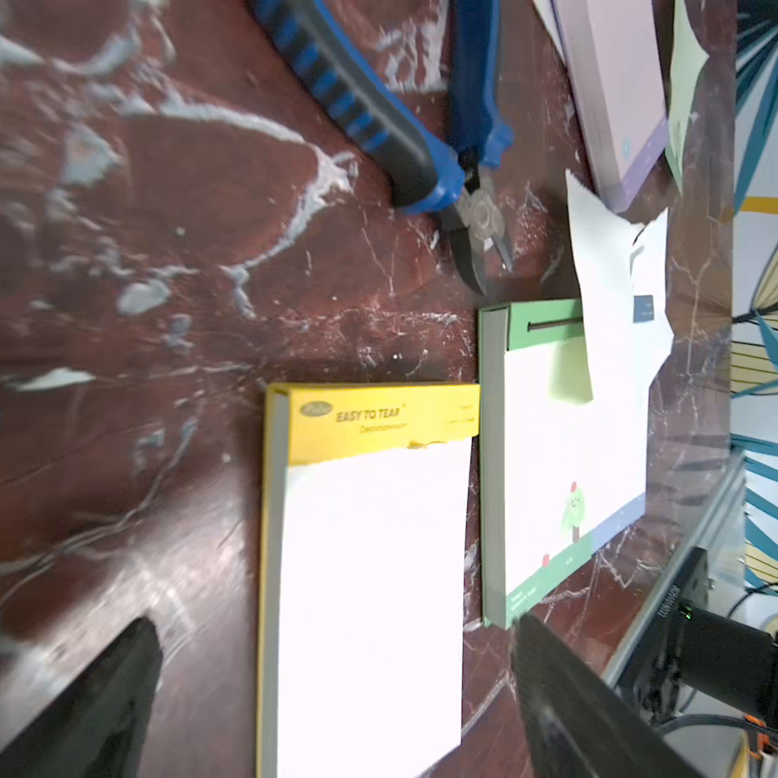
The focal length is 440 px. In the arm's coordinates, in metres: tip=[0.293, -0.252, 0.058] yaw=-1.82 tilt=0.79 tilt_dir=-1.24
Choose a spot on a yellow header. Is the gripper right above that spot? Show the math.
Yellow header: at (349, 419)
Going straight down, the gripper lands at: (229, 556)
Gap right in the picture ≈ 0.033 m
Gap up in the picture ≈ 0.038 m
Picture right, in the arm's axes = (cos(yaw), sin(yaw)) = (cos(-1.82), sin(-1.82)) = (-0.247, -0.969)
Picture up, in the arm's axes = (-sin(yaw), cos(yaw)) = (0.969, -0.247)
Move = gap right * picture right + gap up * picture up = 0.033 * (-0.247, -0.969) + 0.038 * (0.969, -0.247) = (0.029, -0.041) m
New position = tip + move = (0.293, -0.252) + (0.029, -0.041) = (0.322, -0.293) m
Length of the move = sqrt(0.029^2 + (-0.041)^2) = 0.050 m
Lined up (within 0.02 m)? 0.050 >= 0.02, so no
